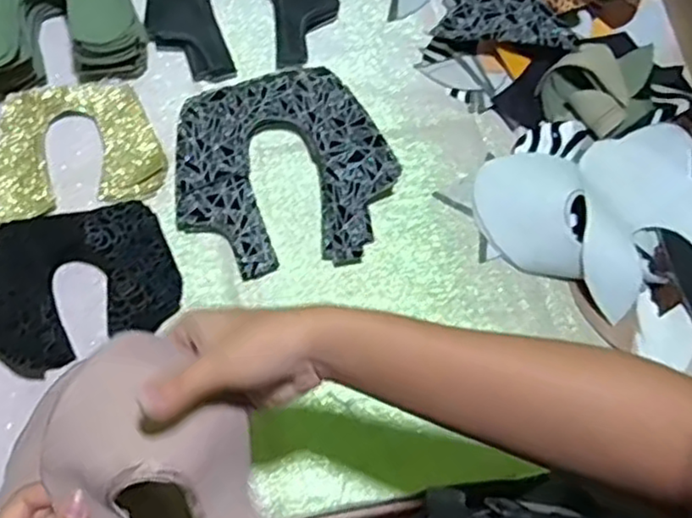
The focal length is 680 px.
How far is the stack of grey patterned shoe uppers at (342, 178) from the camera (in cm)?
62.7
